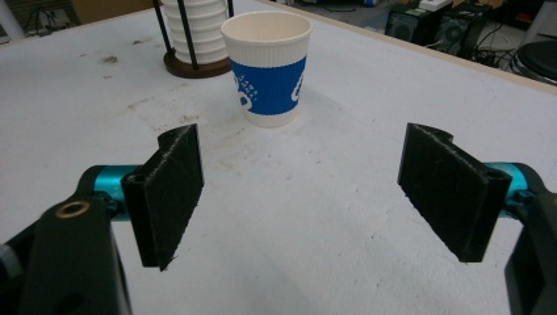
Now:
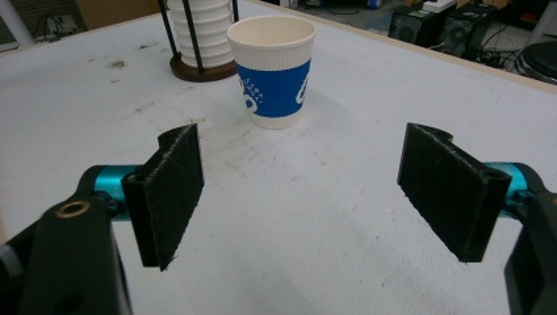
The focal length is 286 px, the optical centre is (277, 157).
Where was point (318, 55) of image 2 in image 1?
[314, 52]
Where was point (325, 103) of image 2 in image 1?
[320, 100]
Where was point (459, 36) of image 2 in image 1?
[455, 34]
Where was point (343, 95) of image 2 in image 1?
[339, 92]
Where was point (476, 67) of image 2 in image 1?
[472, 66]
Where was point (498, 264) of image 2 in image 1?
[493, 264]
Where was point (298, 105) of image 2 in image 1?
[294, 103]
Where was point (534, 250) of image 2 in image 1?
on the gripper
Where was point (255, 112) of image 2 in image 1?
[250, 109]
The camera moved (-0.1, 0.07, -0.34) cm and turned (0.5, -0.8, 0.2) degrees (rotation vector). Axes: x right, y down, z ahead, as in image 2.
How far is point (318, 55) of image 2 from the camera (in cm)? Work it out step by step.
Match in image 1: (314, 52)
Lens distortion: small
Without the rotation = (314, 52) rotated by (-0.5, 0.8, -0.2) degrees = (318, 54)
Shift in y = 54 - 55 = -1 px, too small to triangulate
Depth ≈ 42.4 cm
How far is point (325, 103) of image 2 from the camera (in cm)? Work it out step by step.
Match in image 1: (320, 100)
Lens distortion: small
Without the rotation = (320, 100) rotated by (-0.5, 0.8, -0.2) degrees = (324, 102)
Shift in x = 324 - 325 = -1 px, too small to triangulate
Depth ≈ 32.8 cm
